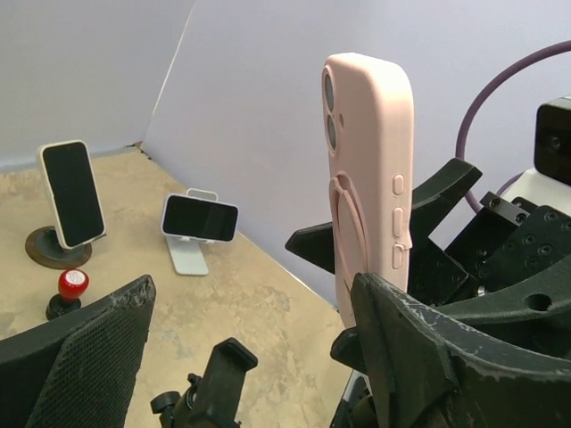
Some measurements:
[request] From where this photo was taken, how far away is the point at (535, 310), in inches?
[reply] approx. 5.9in
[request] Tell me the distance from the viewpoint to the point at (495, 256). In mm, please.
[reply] approx. 199mm
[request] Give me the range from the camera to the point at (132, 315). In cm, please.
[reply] approx. 12.4cm
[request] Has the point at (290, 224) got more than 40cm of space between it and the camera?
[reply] yes
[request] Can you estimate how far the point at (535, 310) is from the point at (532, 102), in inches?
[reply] approx. 25.1in
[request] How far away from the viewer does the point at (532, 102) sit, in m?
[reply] approx. 0.650m
